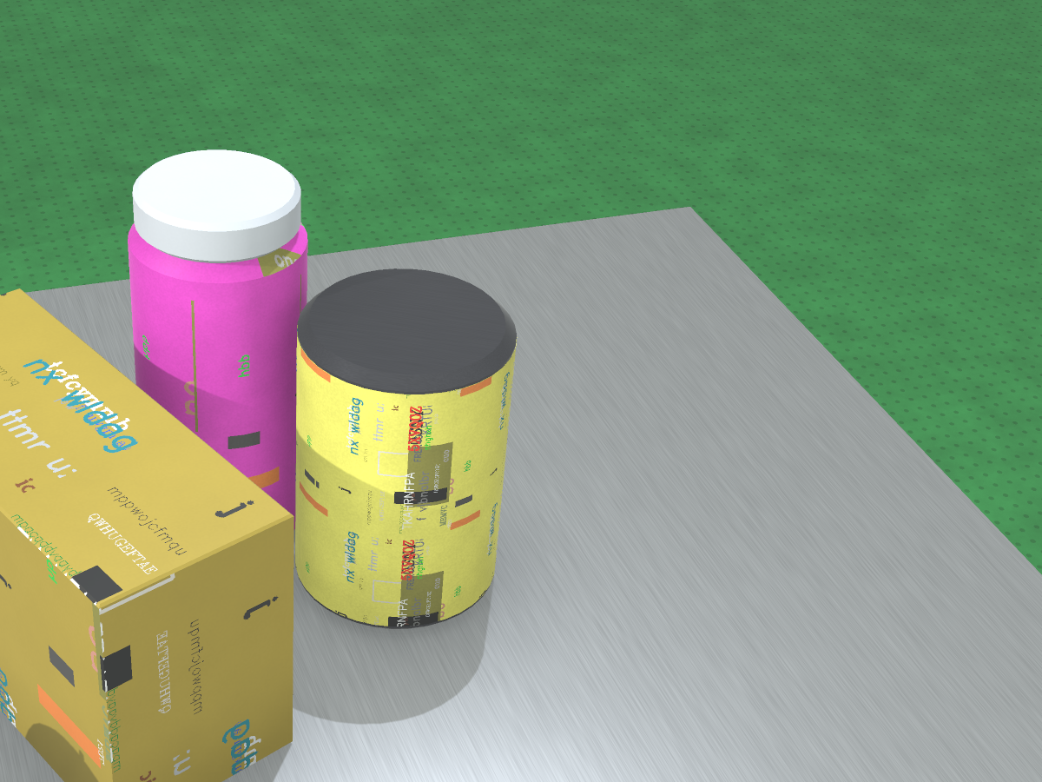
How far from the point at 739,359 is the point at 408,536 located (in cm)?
24.5

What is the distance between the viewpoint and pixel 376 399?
54.7 cm

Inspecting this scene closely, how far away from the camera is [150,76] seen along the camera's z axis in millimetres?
2903

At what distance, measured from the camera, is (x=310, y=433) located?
0.57 metres

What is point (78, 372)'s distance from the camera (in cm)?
55.5

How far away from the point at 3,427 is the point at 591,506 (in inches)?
9.50

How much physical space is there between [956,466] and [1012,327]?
1.247ft

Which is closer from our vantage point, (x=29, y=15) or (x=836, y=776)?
(x=836, y=776)

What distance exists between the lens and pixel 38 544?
1.591 feet

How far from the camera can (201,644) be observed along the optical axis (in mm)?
504

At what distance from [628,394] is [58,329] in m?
0.26

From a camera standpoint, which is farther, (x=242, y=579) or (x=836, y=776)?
(x=836, y=776)

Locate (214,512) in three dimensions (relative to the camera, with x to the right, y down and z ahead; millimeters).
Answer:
(-90, 36, 503)

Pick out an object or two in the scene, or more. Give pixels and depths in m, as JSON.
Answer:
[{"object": "can", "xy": [400, 445], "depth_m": 0.557}]

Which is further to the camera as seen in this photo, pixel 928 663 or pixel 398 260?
pixel 398 260

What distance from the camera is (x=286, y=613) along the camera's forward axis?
525 mm

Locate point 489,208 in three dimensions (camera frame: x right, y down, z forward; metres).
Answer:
(-0.049, -0.281, 2.619)

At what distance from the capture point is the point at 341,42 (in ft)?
10.13
